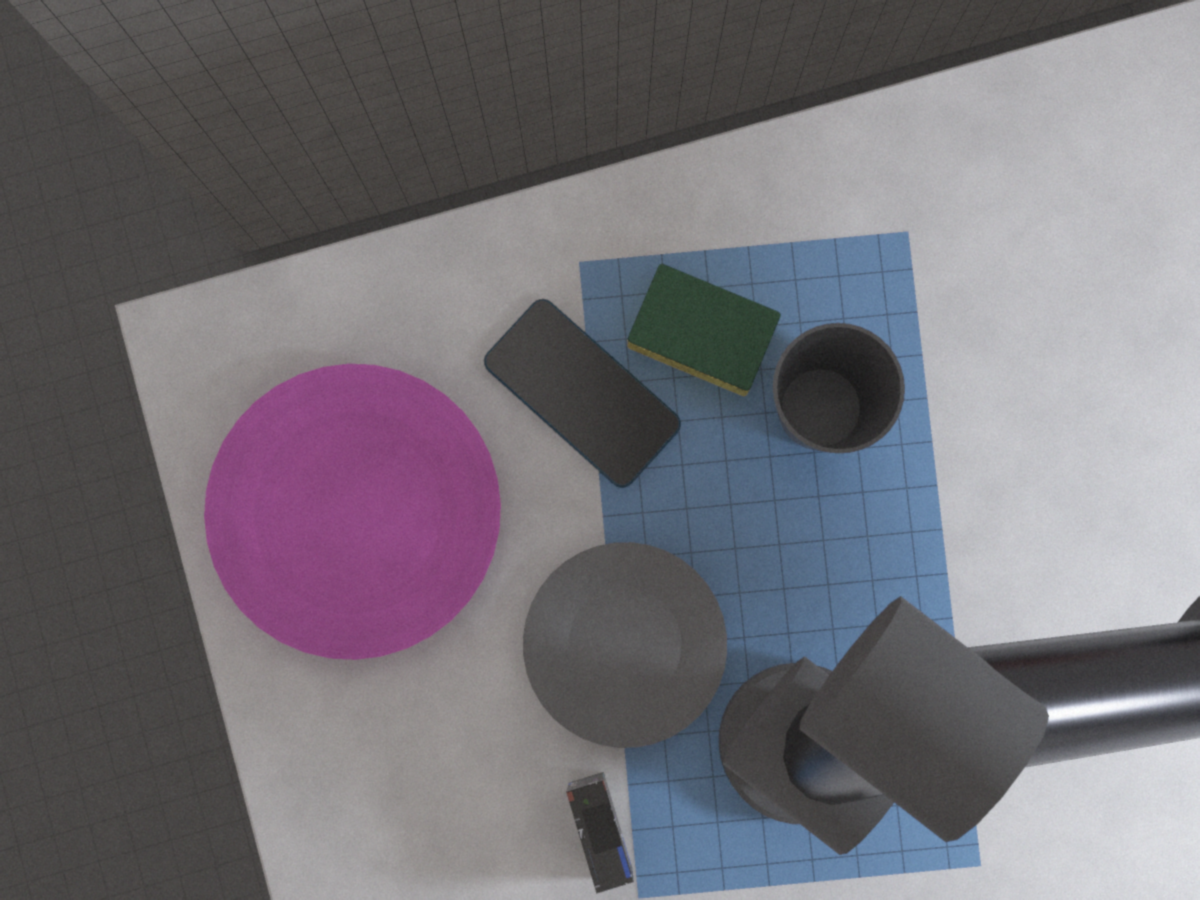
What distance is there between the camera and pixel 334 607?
128.0 centimetres

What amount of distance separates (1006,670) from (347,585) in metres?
0.55

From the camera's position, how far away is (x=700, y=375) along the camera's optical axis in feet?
4.23

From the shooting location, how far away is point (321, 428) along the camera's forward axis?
129.6 centimetres

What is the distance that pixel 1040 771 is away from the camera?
127.2 centimetres

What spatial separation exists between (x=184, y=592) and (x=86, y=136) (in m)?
0.58

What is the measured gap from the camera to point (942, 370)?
130.5 centimetres

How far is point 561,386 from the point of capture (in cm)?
129.6

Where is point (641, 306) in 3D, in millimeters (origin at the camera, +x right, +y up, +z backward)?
(30, 105, -1277)

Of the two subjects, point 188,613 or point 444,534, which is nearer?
point 444,534

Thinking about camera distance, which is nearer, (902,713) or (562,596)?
(902,713)

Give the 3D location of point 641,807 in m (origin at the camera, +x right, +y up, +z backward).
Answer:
(0.030, -0.260, -1.270)

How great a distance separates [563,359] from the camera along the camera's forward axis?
4.259ft

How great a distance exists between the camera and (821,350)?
1.25 metres

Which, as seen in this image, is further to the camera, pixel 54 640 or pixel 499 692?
pixel 54 640

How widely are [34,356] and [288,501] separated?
967 millimetres

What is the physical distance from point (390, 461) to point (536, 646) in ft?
0.57
